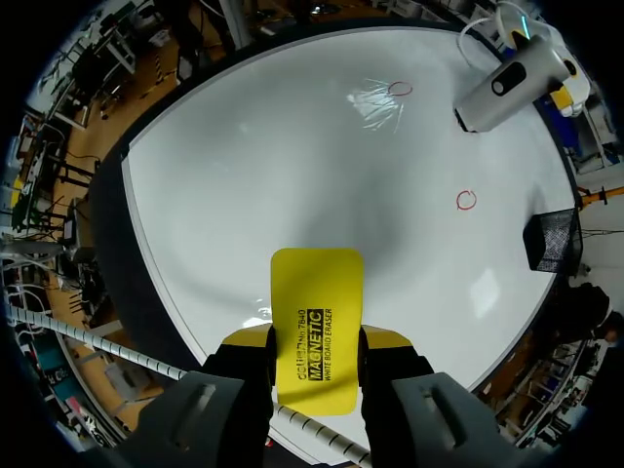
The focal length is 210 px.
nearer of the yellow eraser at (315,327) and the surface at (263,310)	the yellow eraser at (315,327)
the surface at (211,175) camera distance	0.19 meters
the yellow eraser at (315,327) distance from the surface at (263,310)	0.11 meters
